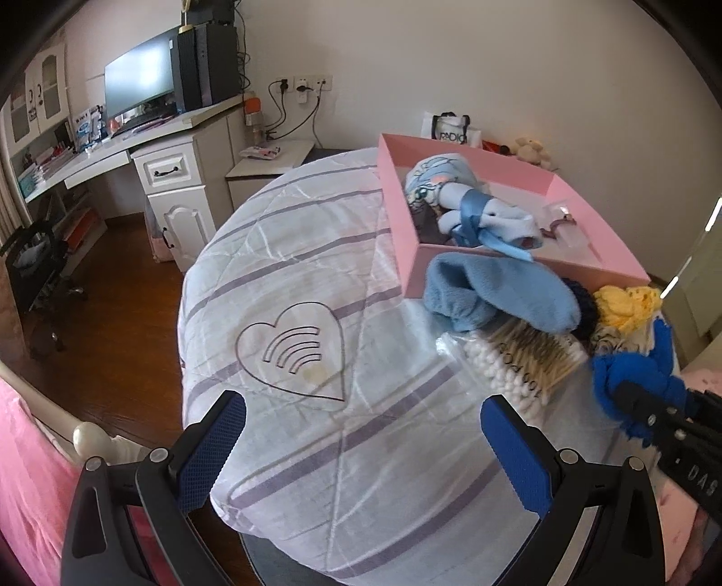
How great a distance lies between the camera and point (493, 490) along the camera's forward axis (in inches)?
5.37

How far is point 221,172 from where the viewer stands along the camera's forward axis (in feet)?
3.02

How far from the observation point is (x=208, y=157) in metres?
0.81

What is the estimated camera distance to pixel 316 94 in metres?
0.96

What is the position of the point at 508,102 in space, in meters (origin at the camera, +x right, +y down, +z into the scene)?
(0.727, -1.054, 0.885)

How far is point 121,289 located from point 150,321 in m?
0.40

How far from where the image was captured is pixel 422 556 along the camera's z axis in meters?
0.12

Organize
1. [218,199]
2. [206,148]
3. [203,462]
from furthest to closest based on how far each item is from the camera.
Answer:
[218,199]
[206,148]
[203,462]

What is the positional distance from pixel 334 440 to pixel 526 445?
10.9 centimetres

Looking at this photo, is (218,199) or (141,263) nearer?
(218,199)

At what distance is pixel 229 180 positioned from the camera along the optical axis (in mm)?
956

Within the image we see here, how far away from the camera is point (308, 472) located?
14.1 centimetres

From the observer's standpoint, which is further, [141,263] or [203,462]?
[141,263]

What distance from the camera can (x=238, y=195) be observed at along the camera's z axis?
1012mm

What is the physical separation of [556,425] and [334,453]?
0.524ft

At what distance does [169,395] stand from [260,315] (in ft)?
3.13

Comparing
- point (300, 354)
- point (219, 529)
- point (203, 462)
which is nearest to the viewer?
point (203, 462)

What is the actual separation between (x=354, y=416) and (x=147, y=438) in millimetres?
1021

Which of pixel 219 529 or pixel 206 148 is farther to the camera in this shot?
pixel 206 148

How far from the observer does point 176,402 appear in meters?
0.86

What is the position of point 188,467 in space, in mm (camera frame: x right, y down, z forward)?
(-47, 41, 64)

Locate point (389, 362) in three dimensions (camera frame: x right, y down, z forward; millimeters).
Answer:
(23, 25, 186)

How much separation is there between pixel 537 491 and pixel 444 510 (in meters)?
0.09
